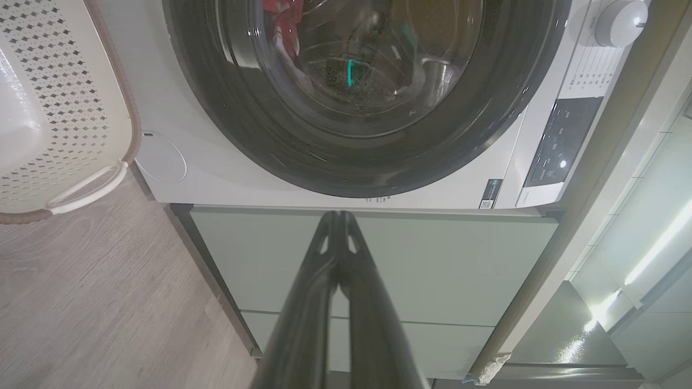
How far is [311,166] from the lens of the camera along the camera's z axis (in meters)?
0.46

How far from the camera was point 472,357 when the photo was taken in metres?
0.94

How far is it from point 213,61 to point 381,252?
495 millimetres

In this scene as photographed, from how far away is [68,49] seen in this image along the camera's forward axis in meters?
0.34

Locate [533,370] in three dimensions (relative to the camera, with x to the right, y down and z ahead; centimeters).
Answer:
(82.2, 73.0, 112.2)

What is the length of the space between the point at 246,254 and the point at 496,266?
2.048 feet

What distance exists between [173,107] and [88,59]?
12.5 centimetres

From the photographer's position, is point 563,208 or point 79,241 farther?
point 563,208

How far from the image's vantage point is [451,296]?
0.72 meters

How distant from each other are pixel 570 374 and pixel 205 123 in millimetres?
1646

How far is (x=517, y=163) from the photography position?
0.46 meters

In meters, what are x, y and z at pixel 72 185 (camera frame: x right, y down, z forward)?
(-0.353, -0.025, 0.328)

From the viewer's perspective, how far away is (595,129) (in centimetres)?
44.3

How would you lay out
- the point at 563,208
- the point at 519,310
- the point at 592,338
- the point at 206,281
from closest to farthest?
1. the point at 563,208
2. the point at 519,310
3. the point at 206,281
4. the point at 592,338

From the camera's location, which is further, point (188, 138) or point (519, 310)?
point (519, 310)

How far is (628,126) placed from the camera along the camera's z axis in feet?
1.29

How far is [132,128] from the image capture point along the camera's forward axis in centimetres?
39.6

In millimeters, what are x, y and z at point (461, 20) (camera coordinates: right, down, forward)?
(154, -246, 346)

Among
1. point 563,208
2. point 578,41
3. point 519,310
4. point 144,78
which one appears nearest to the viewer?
point 578,41

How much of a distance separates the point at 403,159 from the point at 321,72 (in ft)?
0.68

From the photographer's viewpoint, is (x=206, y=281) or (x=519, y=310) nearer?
(x=519, y=310)

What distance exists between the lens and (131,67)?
16.52 inches

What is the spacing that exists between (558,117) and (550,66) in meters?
0.12
